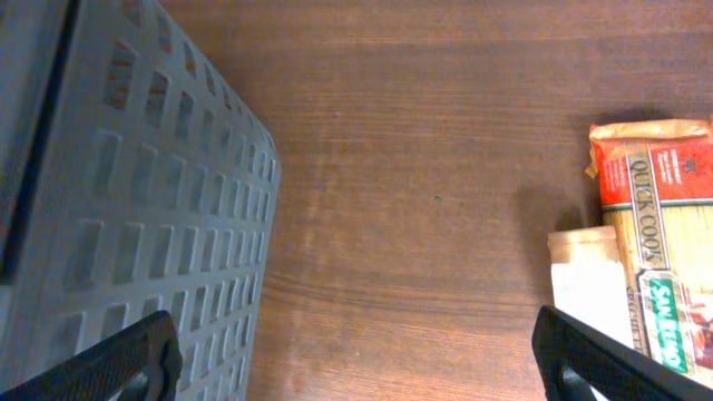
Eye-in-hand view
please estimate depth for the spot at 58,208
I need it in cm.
12
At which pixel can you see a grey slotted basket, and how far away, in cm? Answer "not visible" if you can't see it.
113,201, 15 cm
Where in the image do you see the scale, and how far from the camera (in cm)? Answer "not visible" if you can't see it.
not visible
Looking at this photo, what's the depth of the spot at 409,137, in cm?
36
